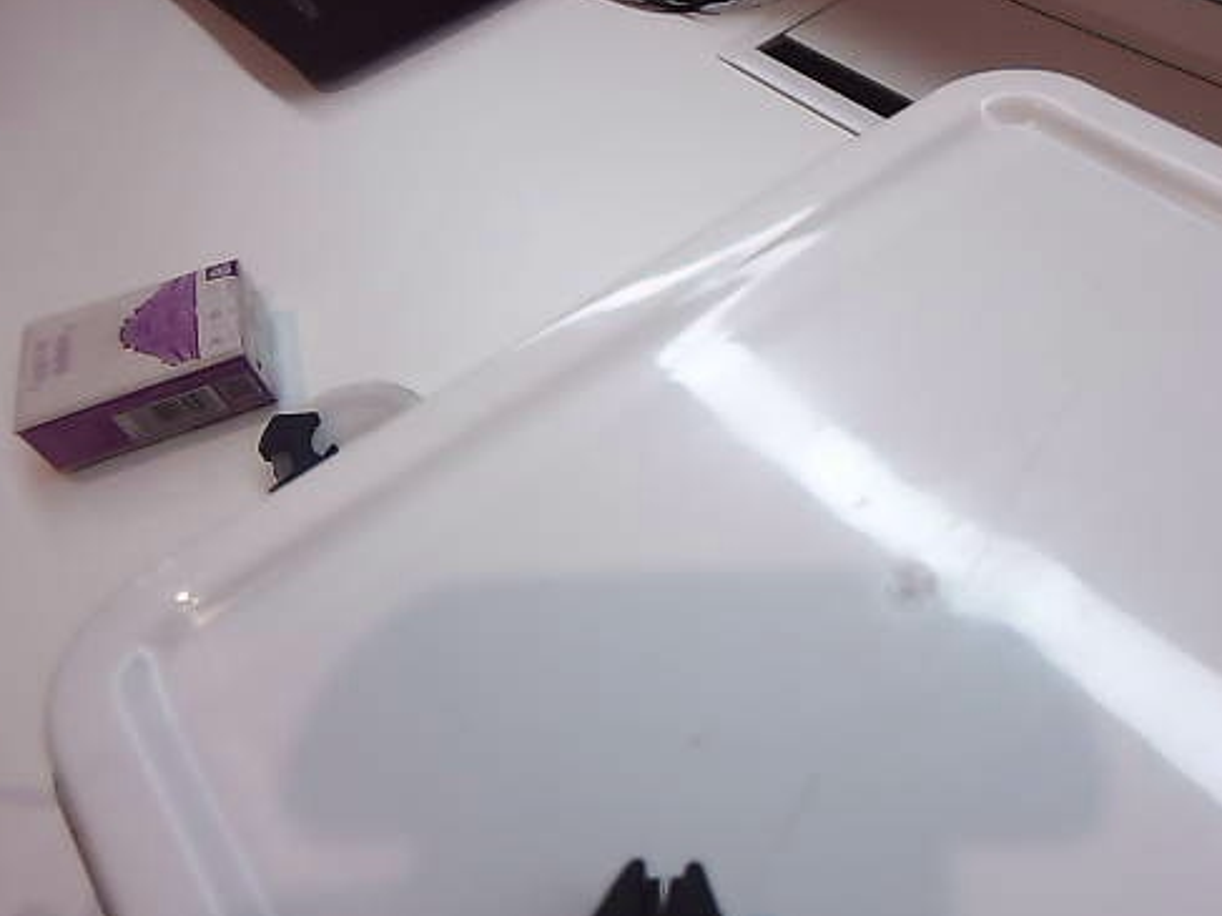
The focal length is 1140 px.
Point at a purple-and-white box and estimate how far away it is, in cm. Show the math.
Location: (121, 372)
Edges: (117, 300), (159, 437)
Size in pixels = √((159 − 117)² + (437 − 300)²) = 143 px
Physical size ≈ 5.1 cm
Depth = focal length × physical size ÷ size in pixels = 1140 × 5.1 ÷ 143 = 40.7 cm
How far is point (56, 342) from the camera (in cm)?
38.3
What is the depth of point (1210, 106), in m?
0.425
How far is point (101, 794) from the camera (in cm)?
14.1
